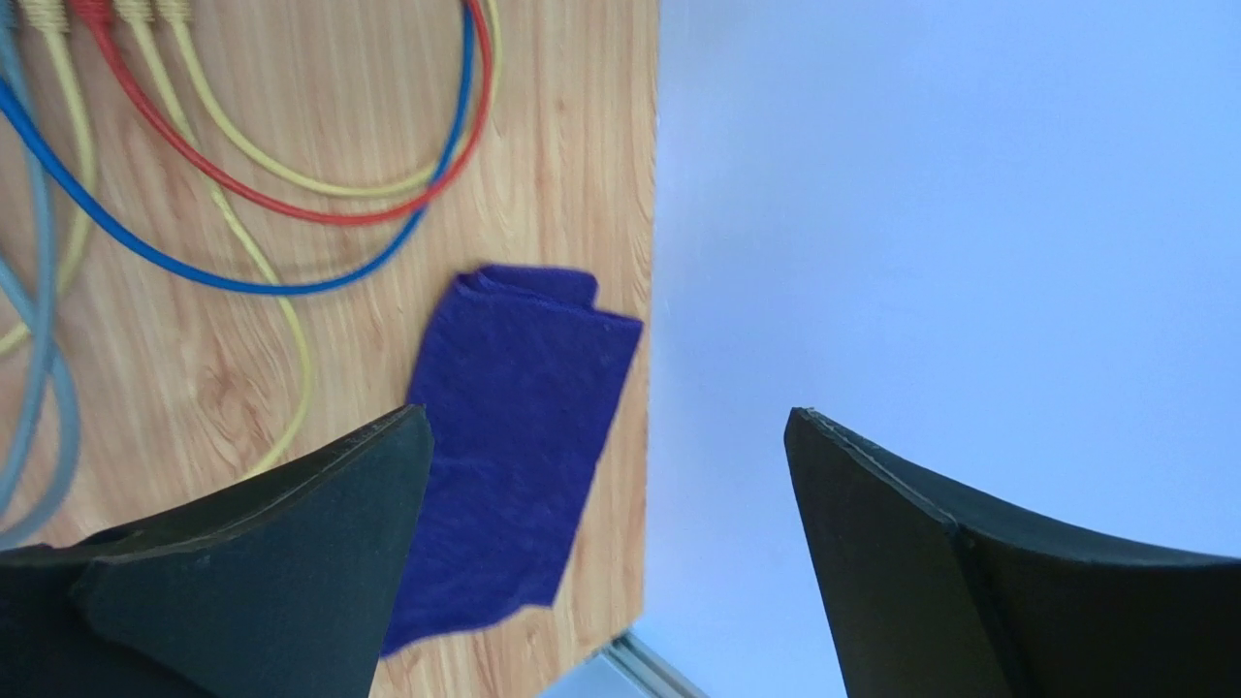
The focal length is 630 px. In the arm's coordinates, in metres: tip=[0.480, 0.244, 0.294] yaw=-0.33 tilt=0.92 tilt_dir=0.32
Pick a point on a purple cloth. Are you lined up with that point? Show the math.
Purple cloth: at (511, 466)
Going straight down, the gripper lands at: (242, 253)
Error right in the picture ≈ 0.152 m
Error up in the picture ≈ -0.195 m
Picture right, in the arm's axes = (cos(yaw), sin(yaw)) = (cos(-0.33), sin(-0.33)) = (0.946, -0.324)
Picture up, in the arm's axes = (-sin(yaw), cos(yaw)) = (0.324, 0.946)
Move = error right * picture right + error up * picture up = 0.152 * (0.946, -0.324) + (-0.195) * (0.324, 0.946) = (0.081, -0.234) m
Target = tip + move = (0.480, 0.244) + (0.081, -0.234) = (0.561, 0.010) m
Length of the move = sqrt(0.081^2 + (-0.234)^2) = 0.248 m
Lined up (within 0.02 m)? 0.248 >= 0.02, so no
